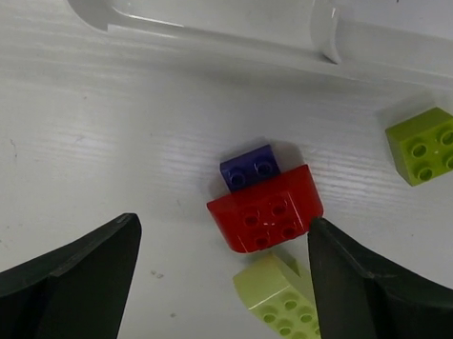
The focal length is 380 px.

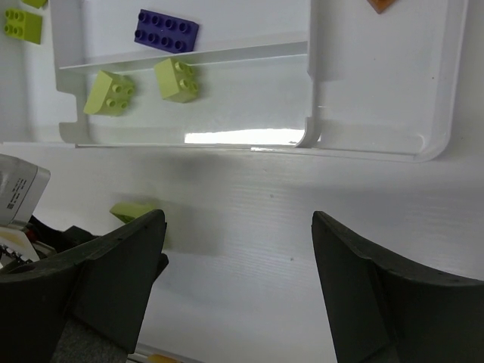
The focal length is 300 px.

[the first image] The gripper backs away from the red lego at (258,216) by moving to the left.
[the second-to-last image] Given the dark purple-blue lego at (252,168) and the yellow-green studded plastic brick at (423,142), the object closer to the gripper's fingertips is the dark purple-blue lego.
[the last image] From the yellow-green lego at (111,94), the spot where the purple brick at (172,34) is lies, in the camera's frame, 6 cm right, 5 cm up and 1 cm back.
